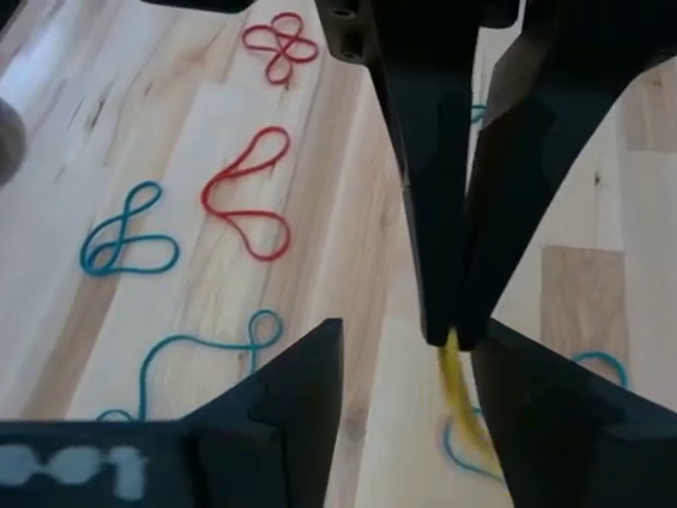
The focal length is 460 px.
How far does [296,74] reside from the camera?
362 millimetres

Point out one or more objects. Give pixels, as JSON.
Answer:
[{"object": "yellow band", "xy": [459, 402]}]

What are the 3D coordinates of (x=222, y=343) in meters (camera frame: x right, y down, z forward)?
(-0.069, 0.053, 0.276)

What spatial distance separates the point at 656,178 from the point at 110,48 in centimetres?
44.4

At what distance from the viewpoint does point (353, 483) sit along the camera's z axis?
23.0 centimetres

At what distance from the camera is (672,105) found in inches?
11.47

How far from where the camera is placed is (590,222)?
0.875 ft

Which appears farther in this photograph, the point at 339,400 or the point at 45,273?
the point at 45,273

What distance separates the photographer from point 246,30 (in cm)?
39.5

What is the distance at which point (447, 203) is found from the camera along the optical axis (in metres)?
0.087

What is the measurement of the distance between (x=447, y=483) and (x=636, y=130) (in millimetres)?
251

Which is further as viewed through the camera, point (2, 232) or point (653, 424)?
point (2, 232)

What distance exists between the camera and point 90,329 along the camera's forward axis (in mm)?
296

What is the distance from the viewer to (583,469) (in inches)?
2.36

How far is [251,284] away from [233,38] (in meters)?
0.228

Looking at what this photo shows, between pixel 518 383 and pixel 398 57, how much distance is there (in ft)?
0.202

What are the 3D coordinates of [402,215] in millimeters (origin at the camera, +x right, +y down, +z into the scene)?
(41, -25, 292)
